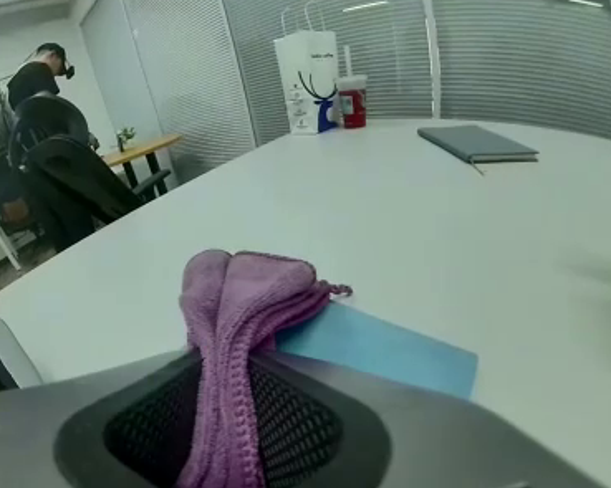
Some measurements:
**From the camera's viewpoint, is the notebook at (388, 351) closer in than the purple cloth at (239, 323)? Return a boolean.**
False

**From the camera's viewpoint, is the spot at pixel (313, 159) closer in than the spot at pixel (444, 242)? Return a boolean.**
False

**From the camera's viewpoint, is the spot at pixel (186, 48) closer in than the spot at pixel (348, 119)? Return a boolean.**
False

